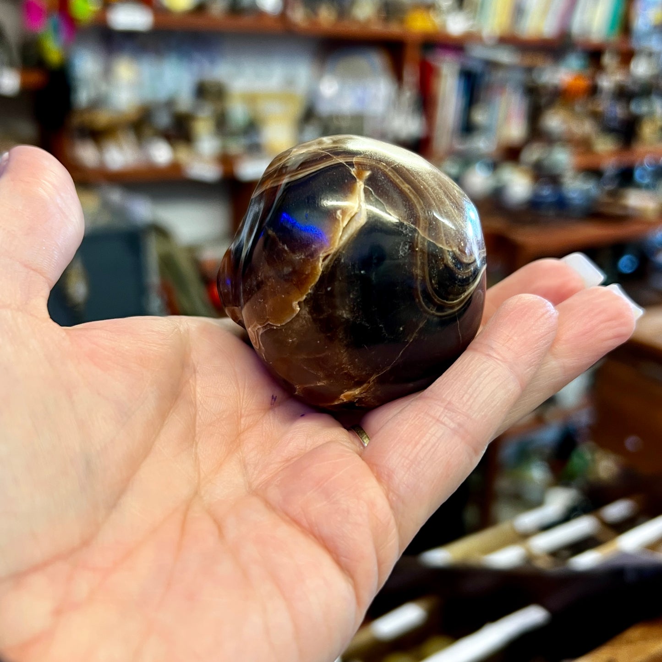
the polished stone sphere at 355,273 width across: 2.4 in
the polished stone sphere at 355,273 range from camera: 7.6 in
